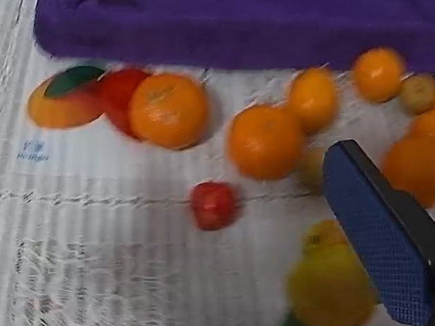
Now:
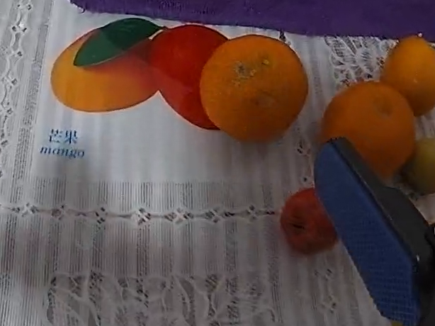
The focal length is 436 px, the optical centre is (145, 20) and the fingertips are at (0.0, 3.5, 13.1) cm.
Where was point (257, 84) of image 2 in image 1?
[164, 109]
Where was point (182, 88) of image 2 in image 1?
[121, 112]
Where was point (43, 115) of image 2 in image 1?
[20, 132]
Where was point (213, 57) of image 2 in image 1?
[137, 90]
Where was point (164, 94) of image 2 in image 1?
[108, 116]
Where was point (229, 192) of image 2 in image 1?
[151, 185]
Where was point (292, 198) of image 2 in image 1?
[196, 190]
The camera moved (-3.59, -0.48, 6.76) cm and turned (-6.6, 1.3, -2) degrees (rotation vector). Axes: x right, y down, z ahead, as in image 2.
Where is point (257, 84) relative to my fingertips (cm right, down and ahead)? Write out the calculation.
Match in image 1: (164, 109)
Lens distortion: small
With the camera's turn undone = (164, 109) rotated by (6.6, -1.3, 2) degrees = (152, 58)
Shift in x = 152 − 257 = -105 px
Pixels from centre = 152 − 145 = 7 px
Depth = (focal length × move right − pixels from centre × move ahead) / shift = (436 × (-3.59) − 7 × 6.76) / (-105) = (-1565.24 − 47.32) / (-105) = -1612.56 / (-105) = 15.4 cm
Right of the camera = (x − centre x) × depth / focal length = (257 − 145) × 15.4 / 436 = 4.0 cm
Down from the camera = (y − centre y) × depth / focal length = (84 − 20) × 15.4 / 436 = 2.3 cm
From the fingertips = (right, down, depth) − fingertips = (4.0, 2.3, 15.4) − (0.0, 3.5, 13.1) = (4.0, -1.2, 2.3) cm
Between the fingers? no
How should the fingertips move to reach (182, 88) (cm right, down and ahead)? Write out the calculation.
Match in image 1: (121, 112)
Lens distortion: small
With the camera's turn undone = (121, 112) rotated by (6.6, -1.3, 2) degrees = (109, 60)
Shift in x = 109 − 182 = -73 px
Pixels from centre = 109 − 145 = -36 px
Depth = (focal length × move right − pixels from centre × move ahead) / shift = (436 × (-3.59) − (-36) × 6.76) / (-73) = (-1565.24 − (-243.36)) / (-73) = -1321.88 / (-73) = 18.1 cm
Right of the camera = (x − centre x) × depth / focal length = (182 − 145) × 18.1 / 436 = 1.5 cm
Down from the camera = (y − centre y) × depth / focal length = (88 − 20) × 18.1 / 436 = 2.8 cm
From the fingertips = (right, down, depth) − fingertips = (1.5, 2.8, 18.1) − (0.0, 3.5, 13.1) = (1.5, -0.7, 5.0) cm
Between the fingers? no
